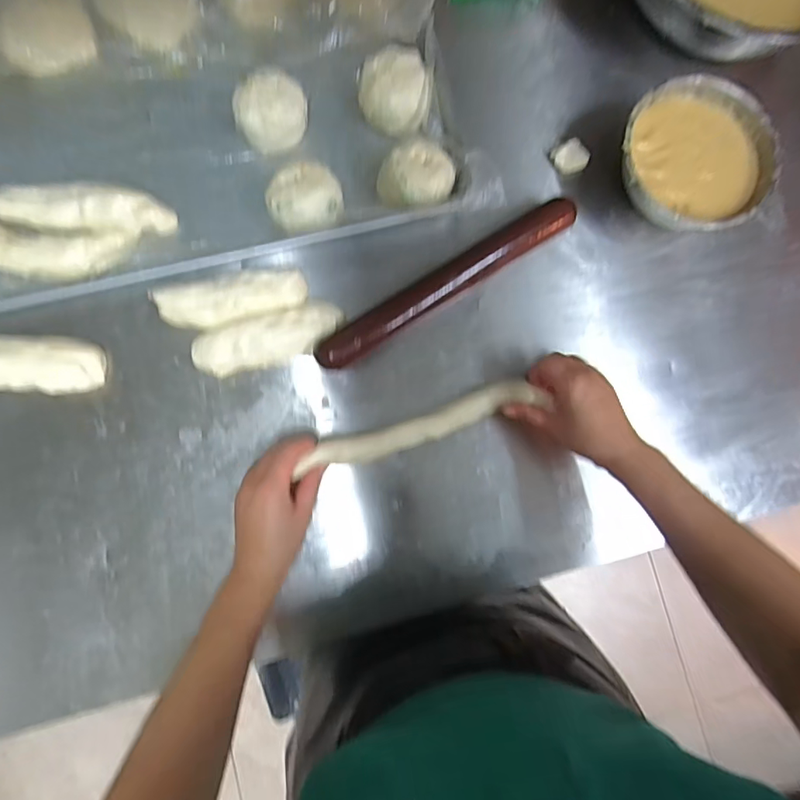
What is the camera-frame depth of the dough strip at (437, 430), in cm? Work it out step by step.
Opposite edges: (294, 468), (538, 388)
Physical span parallel to the image plane ≈ 26.2 cm
Span in the image = √((538 - 294)² + (468 - 388)²) = 257 px
Focal length ≈ 500 px
Depth = focal length × physical span / span in the image = 500 × 26.2 / 257 = 51.0 cm
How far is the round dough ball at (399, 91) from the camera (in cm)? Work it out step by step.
Opposite edges: (394, 45), (394, 138)
Physical span parallel to the image plane ≈ 10.4 cm
Span in the image = 138 - 45 = 93 px
Depth = focal length × physical span / span in the image = 500 × 10.4 / 93 = 55.9 cm
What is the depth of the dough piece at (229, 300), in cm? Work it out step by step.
Opposite edges: (158, 312), (307, 283)
Physical span parallel to the image plane ≈ 16.2 cm
Span in the image = √((307 - 158)² + (312 - 283)²) = 152 px
Depth = focal length × physical span / span in the image = 500 × 16.2 / 152 = 53.3 cm
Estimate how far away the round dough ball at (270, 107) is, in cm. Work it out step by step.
Opposite edges: (270, 68), (270, 155)
Physical span parallel to the image plane ≈ 9.4 cm
Span in the image = 155 - 68 = 87 px
Depth = focal length × physical span / span in the image = 500 × 9.4 / 87 = 54.0 cm
